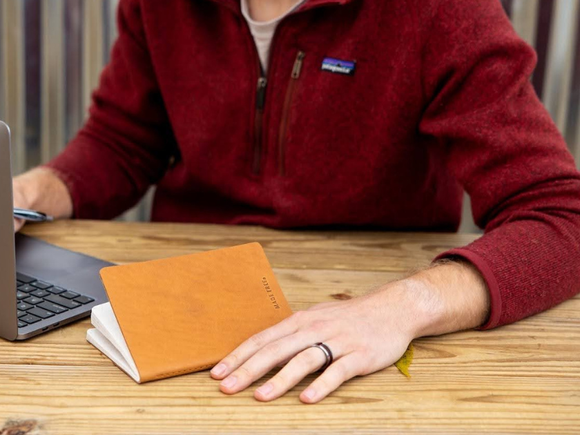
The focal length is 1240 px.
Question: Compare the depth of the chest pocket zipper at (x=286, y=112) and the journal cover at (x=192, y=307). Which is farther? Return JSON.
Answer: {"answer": "chest pocket zipper"}

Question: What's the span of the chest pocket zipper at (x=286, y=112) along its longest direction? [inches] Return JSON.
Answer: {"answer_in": 5.6}

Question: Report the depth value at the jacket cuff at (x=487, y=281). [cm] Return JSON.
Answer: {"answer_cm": 114.6}

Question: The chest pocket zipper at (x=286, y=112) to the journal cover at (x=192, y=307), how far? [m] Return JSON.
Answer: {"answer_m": 0.456}

